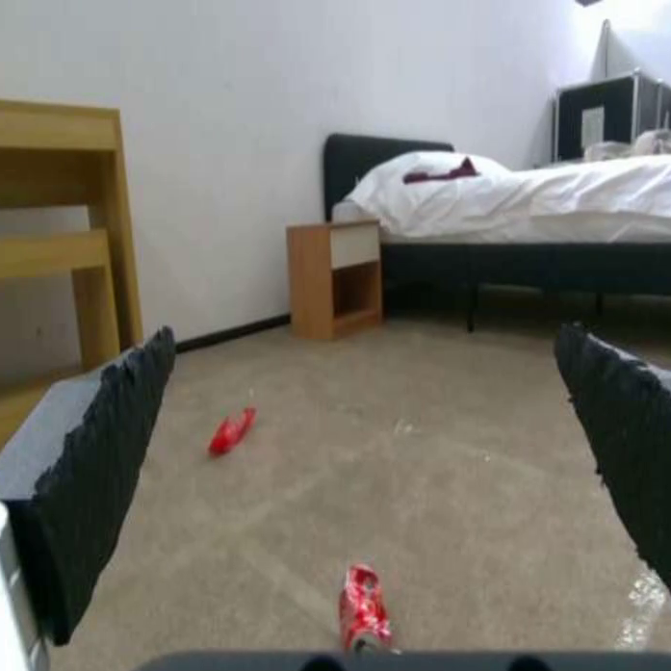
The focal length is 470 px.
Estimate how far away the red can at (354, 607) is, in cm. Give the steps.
Physical size ≈ 6.8 cm
Endpoints: (339, 609), (384, 606)
Size in pixels = √((384 - 339)² + (609 - 606)²) = 45 px
Distance from the camera = focal length · physical size / size in pixels = 470 · 6.8 / 45 = 71.0 cm
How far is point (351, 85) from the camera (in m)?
3.00
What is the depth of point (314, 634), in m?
0.73
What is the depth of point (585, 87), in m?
4.73
